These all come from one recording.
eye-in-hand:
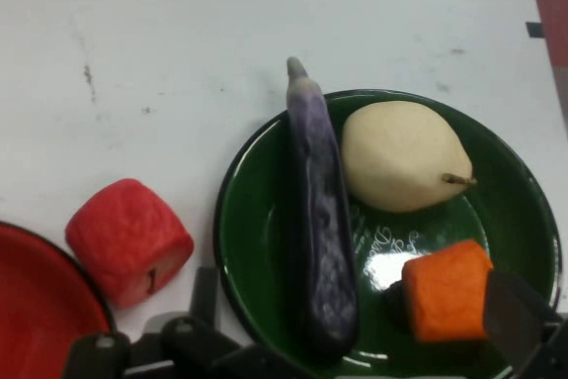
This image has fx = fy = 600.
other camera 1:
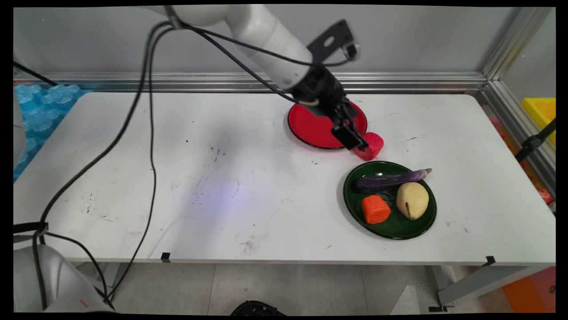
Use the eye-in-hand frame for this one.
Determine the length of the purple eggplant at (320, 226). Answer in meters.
0.180 meters.

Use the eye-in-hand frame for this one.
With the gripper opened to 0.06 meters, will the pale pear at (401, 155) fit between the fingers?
No.

